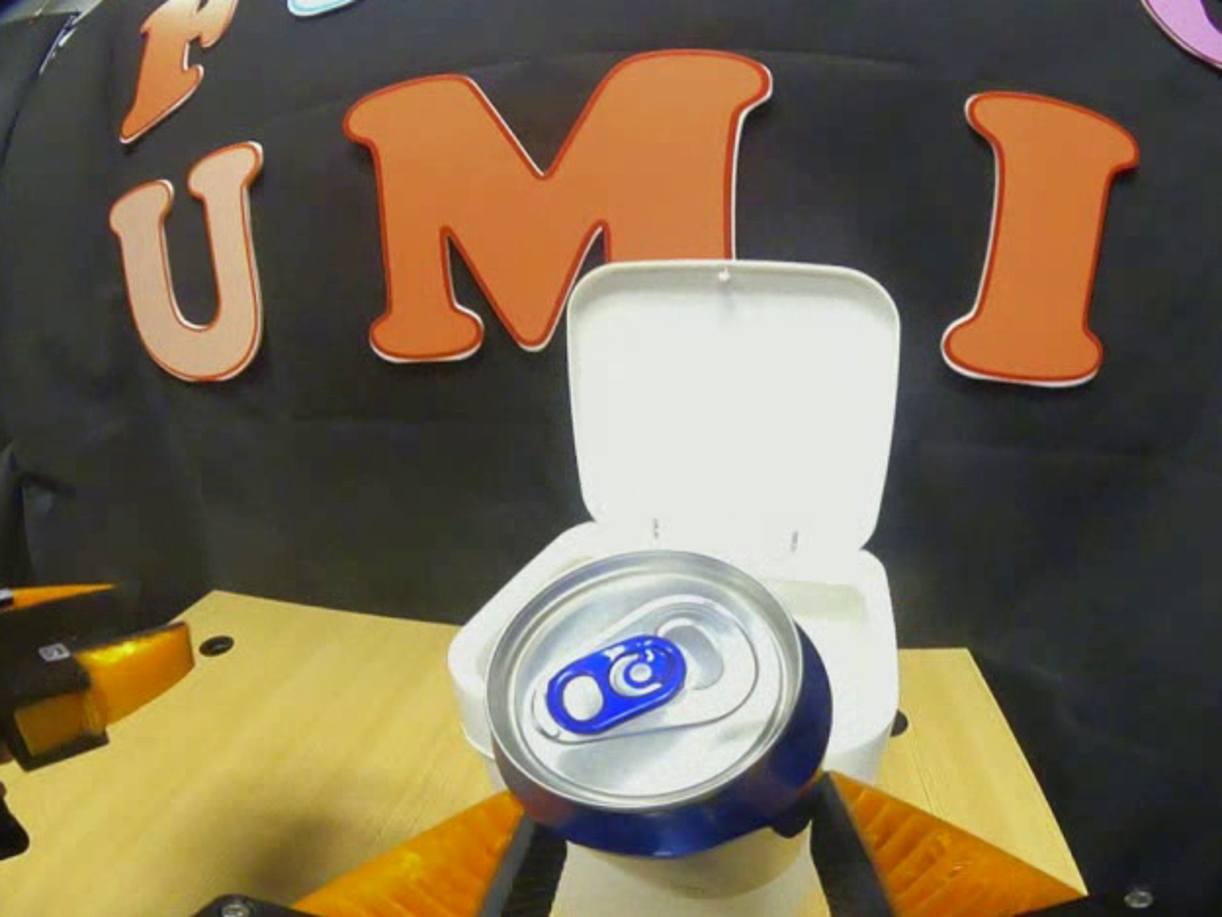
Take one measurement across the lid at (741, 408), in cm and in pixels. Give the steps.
Actual span ≈ 17.8 cm
Edge pixels: (571, 408), (894, 408)
Span in the image = 894 − 571 = 323 px
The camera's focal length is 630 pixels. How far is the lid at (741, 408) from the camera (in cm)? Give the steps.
Distance from the camera = focal length × actual span / span in the image = 630 × 17.8 / 323 = 34.7 cm
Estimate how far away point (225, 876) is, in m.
0.312
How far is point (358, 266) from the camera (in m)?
0.453
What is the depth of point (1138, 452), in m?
0.485
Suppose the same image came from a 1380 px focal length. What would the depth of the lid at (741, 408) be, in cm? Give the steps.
Distance from the camera = focal length × actual span / span in the image = 1380 × 17.8 / 323 = 76.0 cm
